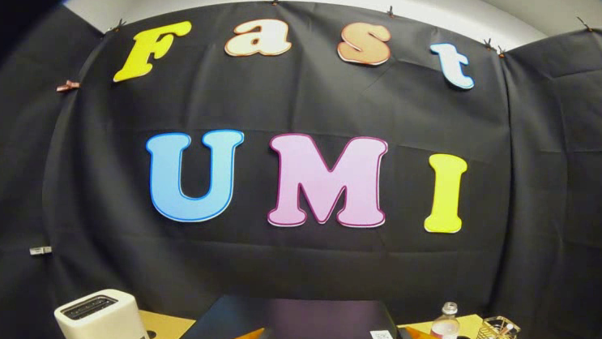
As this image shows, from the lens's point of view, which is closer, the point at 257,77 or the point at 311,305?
the point at 311,305

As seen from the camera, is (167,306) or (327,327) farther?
(167,306)

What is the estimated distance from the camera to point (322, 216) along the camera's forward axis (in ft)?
2.566

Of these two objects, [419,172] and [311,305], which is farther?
[419,172]

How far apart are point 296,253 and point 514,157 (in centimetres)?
99.7

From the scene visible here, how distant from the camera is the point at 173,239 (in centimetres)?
73.6

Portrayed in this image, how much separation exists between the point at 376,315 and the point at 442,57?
3.780 feet

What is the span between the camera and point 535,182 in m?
0.754

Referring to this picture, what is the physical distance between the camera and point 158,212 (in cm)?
75.0

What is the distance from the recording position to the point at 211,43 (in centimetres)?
88.8

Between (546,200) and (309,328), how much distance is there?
39.96 inches

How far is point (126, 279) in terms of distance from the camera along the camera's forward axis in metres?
0.688

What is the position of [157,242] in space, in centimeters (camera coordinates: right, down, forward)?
(-46.3, 23.6, 72.7)

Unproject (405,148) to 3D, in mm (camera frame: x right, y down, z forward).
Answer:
(345, -94, 848)

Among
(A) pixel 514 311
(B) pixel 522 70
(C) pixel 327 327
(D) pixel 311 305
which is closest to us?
(C) pixel 327 327

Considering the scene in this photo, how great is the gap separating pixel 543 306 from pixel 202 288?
1.259 m

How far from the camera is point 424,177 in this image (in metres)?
0.834

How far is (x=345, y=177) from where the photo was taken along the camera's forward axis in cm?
81.1

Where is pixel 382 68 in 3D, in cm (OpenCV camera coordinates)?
(28.4, -45.4, 91.4)

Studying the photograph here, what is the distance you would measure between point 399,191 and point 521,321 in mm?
831

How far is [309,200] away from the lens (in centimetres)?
79.0

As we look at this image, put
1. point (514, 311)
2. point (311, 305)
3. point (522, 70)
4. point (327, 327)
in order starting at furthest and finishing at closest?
point (522, 70) → point (514, 311) → point (311, 305) → point (327, 327)

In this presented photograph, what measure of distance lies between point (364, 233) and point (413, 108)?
0.545m
